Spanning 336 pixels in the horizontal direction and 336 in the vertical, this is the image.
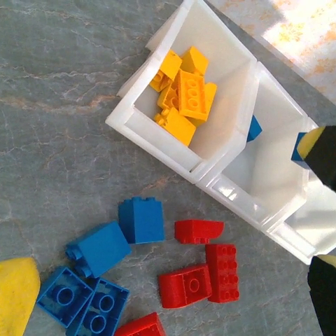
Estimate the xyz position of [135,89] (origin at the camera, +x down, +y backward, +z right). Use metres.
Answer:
(-0.071, -0.249, -0.029)

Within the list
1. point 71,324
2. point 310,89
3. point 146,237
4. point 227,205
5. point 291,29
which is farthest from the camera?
point 310,89

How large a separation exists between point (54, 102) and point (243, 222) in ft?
0.928

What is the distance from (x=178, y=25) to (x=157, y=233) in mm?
210

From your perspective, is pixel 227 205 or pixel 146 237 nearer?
pixel 146 237

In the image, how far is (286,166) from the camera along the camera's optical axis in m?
0.373

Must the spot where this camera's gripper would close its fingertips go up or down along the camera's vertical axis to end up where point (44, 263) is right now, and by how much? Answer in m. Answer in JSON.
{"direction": "down", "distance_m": 0.044}

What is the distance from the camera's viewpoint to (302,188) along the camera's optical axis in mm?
343

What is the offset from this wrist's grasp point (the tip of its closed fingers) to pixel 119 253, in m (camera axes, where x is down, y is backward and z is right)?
(0.038, -0.140, -0.043)

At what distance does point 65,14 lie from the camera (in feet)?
0.971

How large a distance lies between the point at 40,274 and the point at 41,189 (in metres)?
0.070

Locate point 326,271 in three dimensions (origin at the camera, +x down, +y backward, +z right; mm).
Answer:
(31, -83, 48)

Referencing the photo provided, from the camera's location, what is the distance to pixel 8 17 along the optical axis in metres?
0.258

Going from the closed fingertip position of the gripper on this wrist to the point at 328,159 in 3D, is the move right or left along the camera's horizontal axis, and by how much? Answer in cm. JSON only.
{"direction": "right", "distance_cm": 13.8}

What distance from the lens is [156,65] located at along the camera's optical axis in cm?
24.8

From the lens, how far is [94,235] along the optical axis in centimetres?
22.5

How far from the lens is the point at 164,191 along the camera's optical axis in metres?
0.317

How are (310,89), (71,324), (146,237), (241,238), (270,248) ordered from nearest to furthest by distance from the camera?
1. (71,324)
2. (146,237)
3. (241,238)
4. (270,248)
5. (310,89)

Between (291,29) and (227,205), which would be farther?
(291,29)

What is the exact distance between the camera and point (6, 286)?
0.257 feet

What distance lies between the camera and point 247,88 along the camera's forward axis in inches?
12.91

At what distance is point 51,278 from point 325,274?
198 mm

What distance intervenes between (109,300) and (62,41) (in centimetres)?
25.7

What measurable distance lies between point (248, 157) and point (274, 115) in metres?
0.073

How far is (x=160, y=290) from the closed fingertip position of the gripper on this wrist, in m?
0.207

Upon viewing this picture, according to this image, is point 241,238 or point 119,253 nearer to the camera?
point 119,253

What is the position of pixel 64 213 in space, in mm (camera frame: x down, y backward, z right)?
(41, -246, -92)
